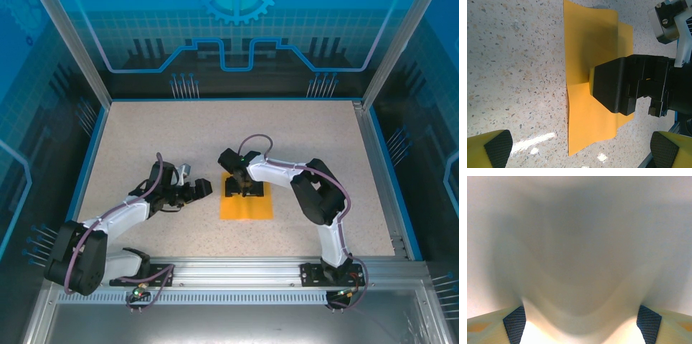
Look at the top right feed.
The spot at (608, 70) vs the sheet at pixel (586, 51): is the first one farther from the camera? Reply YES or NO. NO
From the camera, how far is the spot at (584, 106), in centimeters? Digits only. 20.4
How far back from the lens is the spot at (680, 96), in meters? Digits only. 0.146
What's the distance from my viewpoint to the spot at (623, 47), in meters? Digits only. 0.276
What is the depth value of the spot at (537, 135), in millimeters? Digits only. 153
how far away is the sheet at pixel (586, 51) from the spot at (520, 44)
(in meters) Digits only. 0.092
